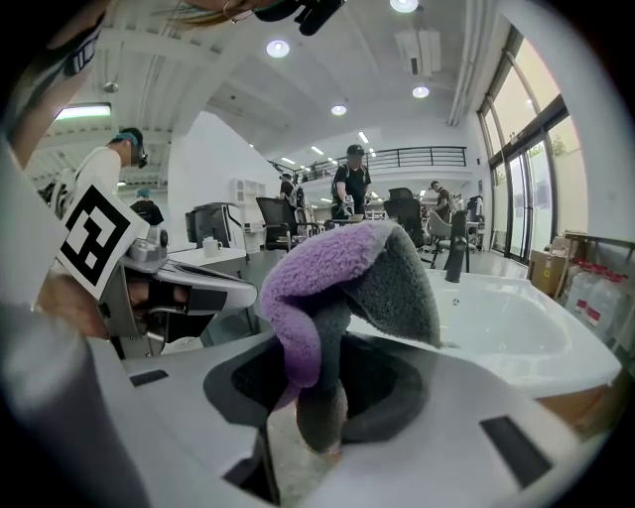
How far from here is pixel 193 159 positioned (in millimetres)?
2066

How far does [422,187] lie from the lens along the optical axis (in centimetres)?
418.7

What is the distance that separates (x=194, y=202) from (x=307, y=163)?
485.7 cm

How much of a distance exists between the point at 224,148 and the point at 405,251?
14.116 ft

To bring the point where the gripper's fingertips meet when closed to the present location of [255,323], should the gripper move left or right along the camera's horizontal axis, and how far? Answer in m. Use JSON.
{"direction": "left", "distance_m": 0.441}

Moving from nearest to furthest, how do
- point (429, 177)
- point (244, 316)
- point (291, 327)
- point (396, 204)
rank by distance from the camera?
1. point (291, 327)
2. point (244, 316)
3. point (396, 204)
4. point (429, 177)

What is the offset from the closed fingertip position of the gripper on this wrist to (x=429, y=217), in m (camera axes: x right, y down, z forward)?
(1.312, -0.523, 1.378)

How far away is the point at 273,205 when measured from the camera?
1.711 meters

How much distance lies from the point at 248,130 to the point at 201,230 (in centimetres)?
380.8

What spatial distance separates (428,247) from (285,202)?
79.44 inches

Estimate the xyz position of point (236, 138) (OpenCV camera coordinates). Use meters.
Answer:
(-2.087, -3.100, 2.994)

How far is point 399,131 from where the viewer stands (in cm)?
378.0

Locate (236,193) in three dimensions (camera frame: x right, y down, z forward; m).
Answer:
(-1.943, -1.545, 3.201)

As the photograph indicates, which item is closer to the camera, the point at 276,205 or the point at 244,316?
the point at 244,316

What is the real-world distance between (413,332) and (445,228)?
1.799m

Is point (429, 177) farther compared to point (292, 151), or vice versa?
point (292, 151)

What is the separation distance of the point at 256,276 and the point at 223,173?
2.635 meters

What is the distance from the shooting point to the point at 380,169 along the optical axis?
463.0 centimetres

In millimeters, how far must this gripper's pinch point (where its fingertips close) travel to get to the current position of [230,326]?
1253

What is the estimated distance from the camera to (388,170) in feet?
14.803

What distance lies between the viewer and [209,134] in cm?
226.6

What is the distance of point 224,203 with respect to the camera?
6.597 feet

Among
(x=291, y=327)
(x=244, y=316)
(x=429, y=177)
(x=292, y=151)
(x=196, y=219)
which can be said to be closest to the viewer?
(x=291, y=327)

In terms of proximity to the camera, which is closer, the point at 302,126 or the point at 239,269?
the point at 239,269

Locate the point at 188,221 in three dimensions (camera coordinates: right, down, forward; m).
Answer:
(-2.169, -0.610, 2.023)

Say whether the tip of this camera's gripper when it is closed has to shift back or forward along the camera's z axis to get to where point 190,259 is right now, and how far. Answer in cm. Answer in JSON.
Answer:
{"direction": "forward", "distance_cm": 60.6}

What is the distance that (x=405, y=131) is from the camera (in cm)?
368.6
